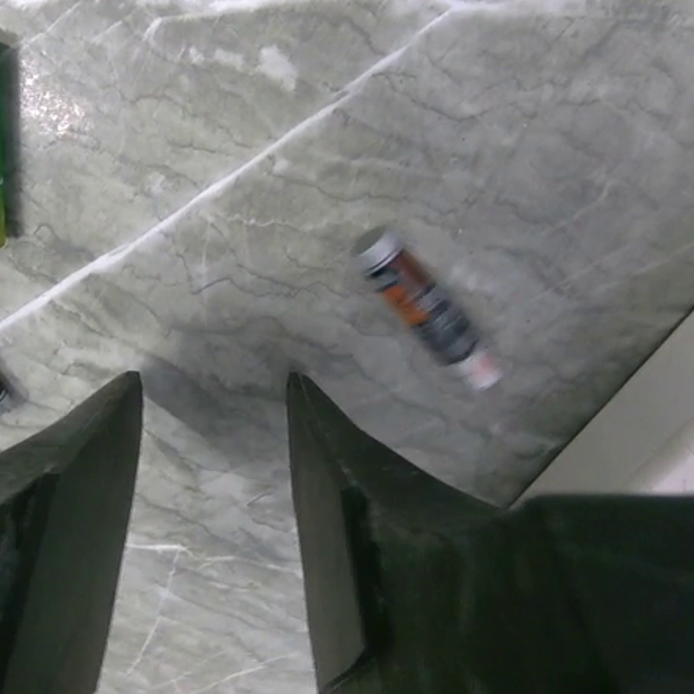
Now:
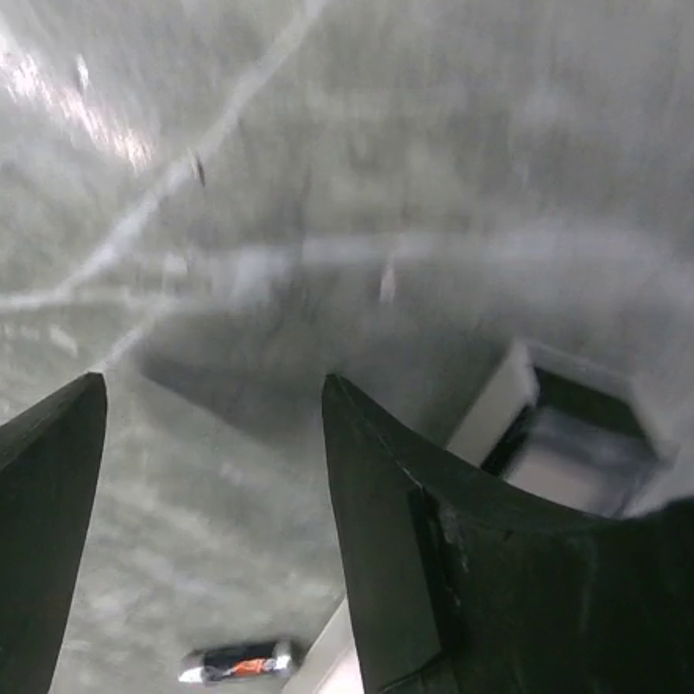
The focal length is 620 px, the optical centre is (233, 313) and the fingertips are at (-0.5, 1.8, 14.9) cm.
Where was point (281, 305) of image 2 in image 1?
[620, 3]
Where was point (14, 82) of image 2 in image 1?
out of view
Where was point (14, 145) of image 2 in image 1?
out of view
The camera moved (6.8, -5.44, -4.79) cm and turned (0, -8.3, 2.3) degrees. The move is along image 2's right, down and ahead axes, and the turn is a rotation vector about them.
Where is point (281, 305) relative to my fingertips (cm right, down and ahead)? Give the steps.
In image 1: (620, 3)
Lens distortion: small
Without the rotation = (620, 3) rotated by (0, 8.3, -2.3) degrees = (743, -50)
Disparity in x = 743 - 281 = 462 px
Pixels from centre = 743 - 233 = 510 px
Depth = (focal length · move right - pixels from centre · move ahead) / disparity = (620 · 6.8 - 510 · (-4.79)) / 462 = (4216 - (-2442.9)) / 462 = 6658.9 / 462 = 14.4 cm
Right of the camera = (x - centre x) · depth / focal length = (281 - 233) · 14.4 / 620 = 1.1 cm
Down from the camera = (y - centre y) · depth / focal length = (305 - 313) · 14.4 / 620 = -0.2 cm
From the fingertips = (right, down, depth) - fingertips = (1.1, -0.2, 14.4) - (-0.5, 1.8, 14.9) = (1.6, -2.0, -0.5) cm
Between the fingers? maybe
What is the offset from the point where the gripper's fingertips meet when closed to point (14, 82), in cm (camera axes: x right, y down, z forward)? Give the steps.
In image 1: out of view, so can't triangulate
Estimated depth ≈ 13.2 cm
Right of the camera = (x - centre x) · depth / focal length = (14 - 233) · 13.2 / 620 = -4.7 cm
Down from the camera = (y - centre y) · depth / focal length = (82 - 313) · 13.2 / 620 = -4.9 cm
From the fingertips = (right, down, depth) - fingertips = (-4.7, -4.9, 13.2) - (-0.5, 1.8, 14.9) = (-4.2, -6.7, -1.7) cm
Between the fingers? no
